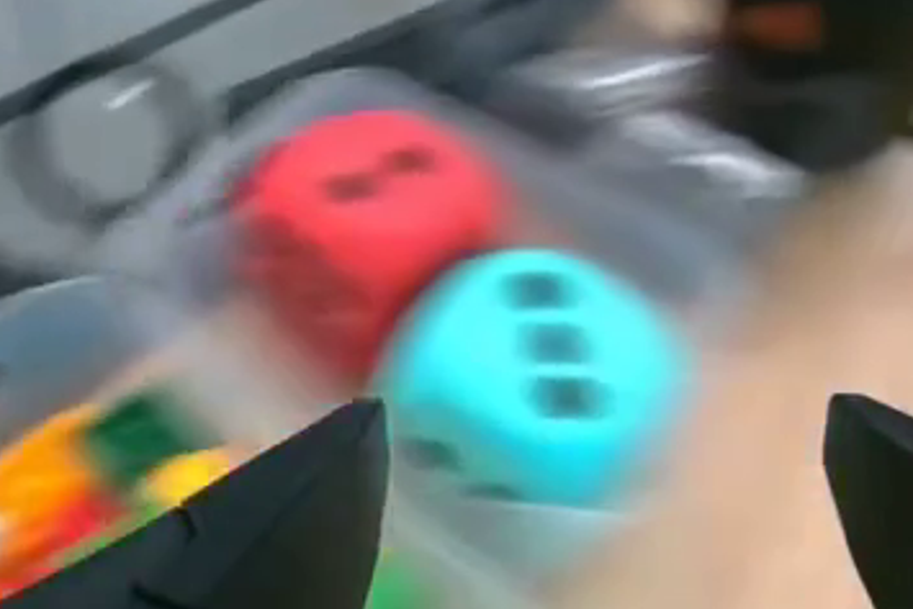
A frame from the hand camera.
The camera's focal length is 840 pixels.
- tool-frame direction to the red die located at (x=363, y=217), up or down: Down.
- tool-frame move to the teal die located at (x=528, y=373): Left by 0.4 inches, down by 2.4 inches and forward by 5.5 inches.
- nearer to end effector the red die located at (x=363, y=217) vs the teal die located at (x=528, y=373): The teal die.
